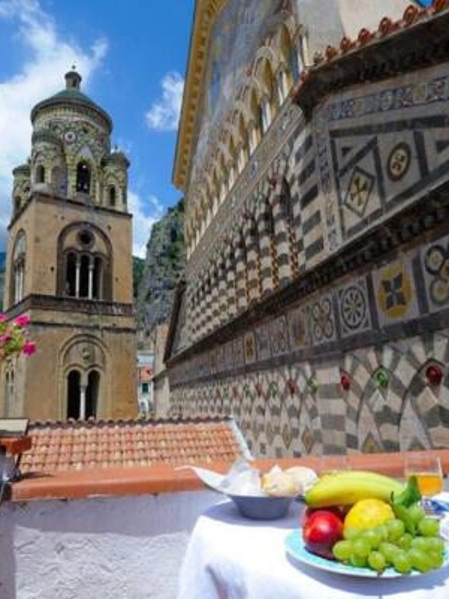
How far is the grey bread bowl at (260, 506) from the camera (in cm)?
169.3
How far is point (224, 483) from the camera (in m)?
1.76
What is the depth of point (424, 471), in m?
1.88
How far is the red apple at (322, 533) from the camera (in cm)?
133.2
